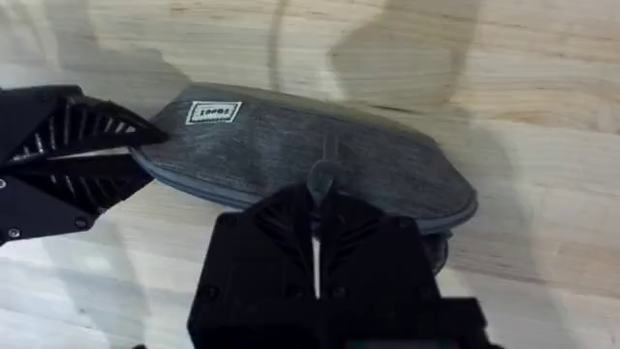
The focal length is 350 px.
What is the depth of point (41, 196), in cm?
20.2
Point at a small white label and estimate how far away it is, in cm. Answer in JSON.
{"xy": [207, 111], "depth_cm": 24.3}
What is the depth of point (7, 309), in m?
0.45
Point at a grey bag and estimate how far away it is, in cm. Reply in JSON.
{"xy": [253, 136], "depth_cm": 22.9}
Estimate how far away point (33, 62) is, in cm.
29.9
